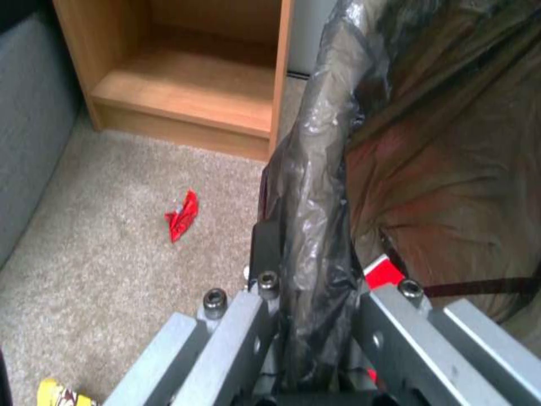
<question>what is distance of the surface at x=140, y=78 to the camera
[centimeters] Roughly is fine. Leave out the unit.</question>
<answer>60</answer>
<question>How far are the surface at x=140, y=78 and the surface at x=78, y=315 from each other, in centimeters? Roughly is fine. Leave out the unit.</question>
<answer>38</answer>
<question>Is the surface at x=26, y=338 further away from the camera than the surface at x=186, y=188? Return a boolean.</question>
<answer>False</answer>
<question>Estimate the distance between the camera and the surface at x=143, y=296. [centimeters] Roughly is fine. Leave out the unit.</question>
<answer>43</answer>
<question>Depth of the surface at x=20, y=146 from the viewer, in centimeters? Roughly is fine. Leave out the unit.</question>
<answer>42</answer>
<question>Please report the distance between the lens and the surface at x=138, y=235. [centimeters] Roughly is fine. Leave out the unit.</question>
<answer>48</answer>
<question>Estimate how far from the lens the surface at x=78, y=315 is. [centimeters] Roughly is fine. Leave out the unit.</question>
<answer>41</answer>
